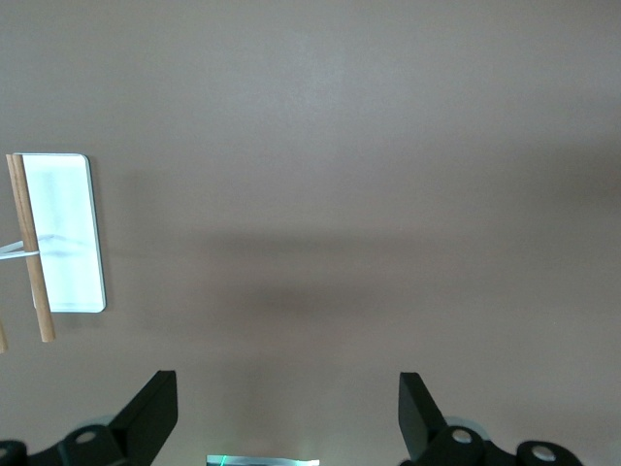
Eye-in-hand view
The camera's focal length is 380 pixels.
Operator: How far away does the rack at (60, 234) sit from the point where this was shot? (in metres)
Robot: I'd estimate 0.549 metres.
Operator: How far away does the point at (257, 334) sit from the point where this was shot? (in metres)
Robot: I'd estimate 0.593 metres.
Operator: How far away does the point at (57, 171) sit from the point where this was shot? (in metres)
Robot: I'd estimate 0.526 metres.
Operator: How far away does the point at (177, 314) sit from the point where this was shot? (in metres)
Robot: I'd estimate 0.585 metres.
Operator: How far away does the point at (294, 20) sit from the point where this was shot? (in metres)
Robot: I'd estimate 0.482 metres.
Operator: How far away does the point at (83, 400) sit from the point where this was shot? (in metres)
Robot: I'd estimate 0.623 metres.
